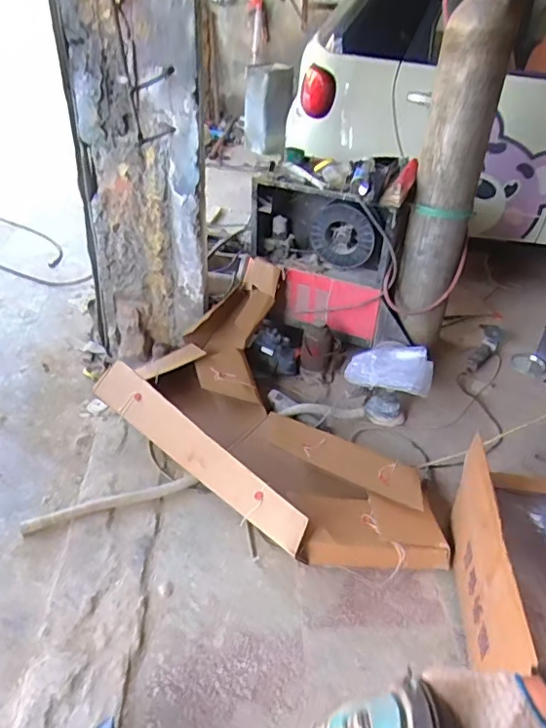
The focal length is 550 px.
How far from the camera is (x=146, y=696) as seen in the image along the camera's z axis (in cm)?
129.0

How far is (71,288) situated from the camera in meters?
2.736

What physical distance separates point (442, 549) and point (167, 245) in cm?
139.6

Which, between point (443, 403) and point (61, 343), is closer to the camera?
point (443, 403)

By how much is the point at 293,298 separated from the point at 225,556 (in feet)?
3.618

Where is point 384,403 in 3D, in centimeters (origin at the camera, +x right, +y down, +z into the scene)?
(40.7, 14.4, 200.8)

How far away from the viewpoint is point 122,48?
1718mm

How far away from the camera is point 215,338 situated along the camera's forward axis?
212.5 centimetres

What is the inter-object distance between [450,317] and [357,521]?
1.339 metres

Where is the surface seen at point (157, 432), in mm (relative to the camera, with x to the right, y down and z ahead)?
(-356, 212, 1694)

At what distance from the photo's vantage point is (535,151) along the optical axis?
2414 mm

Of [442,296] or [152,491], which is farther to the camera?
[442,296]

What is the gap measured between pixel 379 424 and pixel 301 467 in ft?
1.481

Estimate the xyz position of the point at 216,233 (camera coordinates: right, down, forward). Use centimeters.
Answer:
(-28.3, -65.6, 277.4)

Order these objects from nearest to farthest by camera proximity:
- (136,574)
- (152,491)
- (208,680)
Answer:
1. (208,680)
2. (136,574)
3. (152,491)

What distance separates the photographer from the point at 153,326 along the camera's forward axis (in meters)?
2.218

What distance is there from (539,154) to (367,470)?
66.25 inches

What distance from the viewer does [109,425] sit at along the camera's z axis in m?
1.926

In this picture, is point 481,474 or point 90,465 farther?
point 90,465

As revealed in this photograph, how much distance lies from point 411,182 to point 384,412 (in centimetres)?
81.3

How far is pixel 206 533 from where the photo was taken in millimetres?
1645

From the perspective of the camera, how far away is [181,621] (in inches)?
56.94

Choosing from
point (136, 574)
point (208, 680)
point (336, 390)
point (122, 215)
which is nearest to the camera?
point (208, 680)
